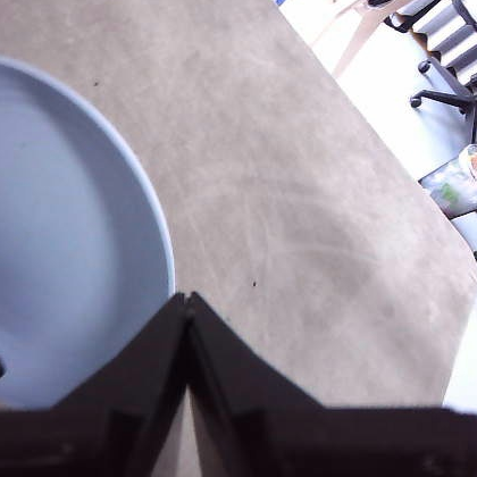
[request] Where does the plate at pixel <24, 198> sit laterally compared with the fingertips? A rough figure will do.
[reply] Left by 9 cm.
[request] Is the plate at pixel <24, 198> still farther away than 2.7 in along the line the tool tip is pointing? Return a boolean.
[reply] True
